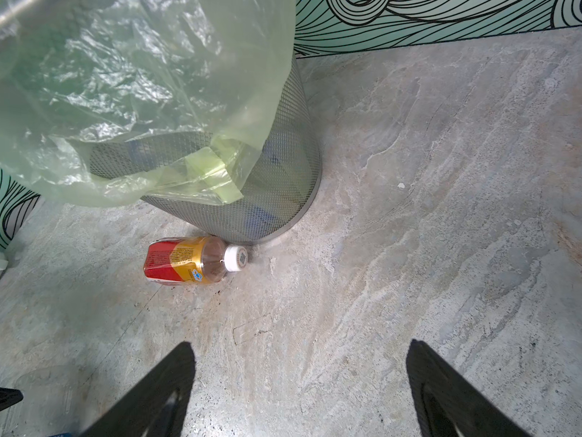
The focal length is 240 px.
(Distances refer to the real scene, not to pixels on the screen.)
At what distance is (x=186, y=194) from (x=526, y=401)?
325 millimetres

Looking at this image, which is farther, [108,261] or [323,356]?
[108,261]

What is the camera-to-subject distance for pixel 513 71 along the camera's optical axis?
1.092 ft

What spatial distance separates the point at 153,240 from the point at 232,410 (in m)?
0.271

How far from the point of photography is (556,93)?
302 mm

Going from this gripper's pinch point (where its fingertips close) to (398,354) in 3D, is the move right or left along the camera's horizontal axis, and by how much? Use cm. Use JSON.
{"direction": "right", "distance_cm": 10.7}

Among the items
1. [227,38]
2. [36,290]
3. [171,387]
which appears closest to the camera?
[171,387]

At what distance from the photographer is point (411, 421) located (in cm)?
22.5

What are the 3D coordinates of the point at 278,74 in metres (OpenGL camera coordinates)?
(-0.007, 0.076, -0.138)

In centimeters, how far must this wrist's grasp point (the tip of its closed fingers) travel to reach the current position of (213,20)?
13.6

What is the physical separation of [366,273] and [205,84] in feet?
0.809

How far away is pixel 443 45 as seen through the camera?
392mm

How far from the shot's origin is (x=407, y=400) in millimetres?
232

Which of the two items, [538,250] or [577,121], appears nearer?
[538,250]

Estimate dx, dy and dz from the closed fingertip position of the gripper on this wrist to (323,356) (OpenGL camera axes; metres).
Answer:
(0.034, -0.091, -0.174)

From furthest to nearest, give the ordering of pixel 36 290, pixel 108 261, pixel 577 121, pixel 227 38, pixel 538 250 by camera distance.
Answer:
pixel 36 290
pixel 108 261
pixel 577 121
pixel 538 250
pixel 227 38

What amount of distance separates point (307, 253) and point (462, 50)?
0.380 metres

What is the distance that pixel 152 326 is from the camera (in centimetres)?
34.9

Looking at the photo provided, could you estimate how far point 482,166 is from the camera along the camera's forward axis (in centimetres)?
29.5

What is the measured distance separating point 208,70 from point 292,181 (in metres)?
0.178

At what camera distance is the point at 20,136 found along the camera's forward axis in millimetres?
123

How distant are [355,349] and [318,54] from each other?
1.636ft

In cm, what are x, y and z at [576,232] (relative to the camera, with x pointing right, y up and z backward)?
(28.6, -1.3, -24.1)

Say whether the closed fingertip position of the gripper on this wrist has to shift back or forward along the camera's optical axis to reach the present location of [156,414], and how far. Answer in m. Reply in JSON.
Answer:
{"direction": "back", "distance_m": 0.019}

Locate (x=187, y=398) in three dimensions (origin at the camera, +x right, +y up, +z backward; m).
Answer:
(-0.039, -0.064, -0.094)

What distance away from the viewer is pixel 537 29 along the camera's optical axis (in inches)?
13.91

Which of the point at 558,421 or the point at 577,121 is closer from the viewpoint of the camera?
the point at 558,421
